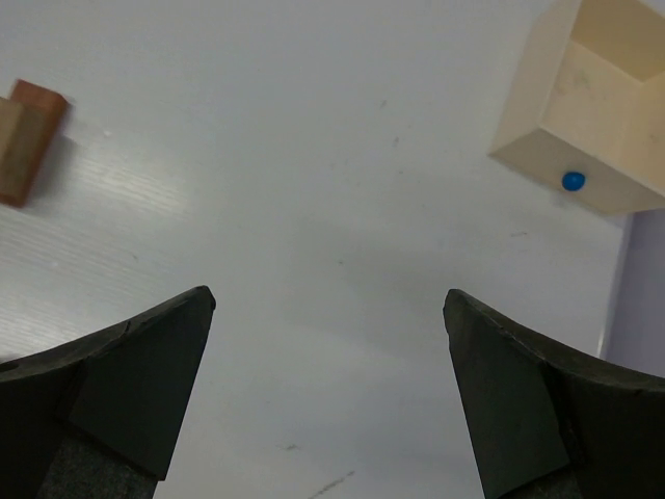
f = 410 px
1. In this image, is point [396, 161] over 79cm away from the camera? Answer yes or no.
No
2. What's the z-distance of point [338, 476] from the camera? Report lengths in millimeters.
337mm
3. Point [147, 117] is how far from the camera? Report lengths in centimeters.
32.6cm
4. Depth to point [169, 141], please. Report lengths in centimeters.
32.9cm
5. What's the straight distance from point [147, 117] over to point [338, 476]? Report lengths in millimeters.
332mm
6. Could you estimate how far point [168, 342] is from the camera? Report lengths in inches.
4.5in
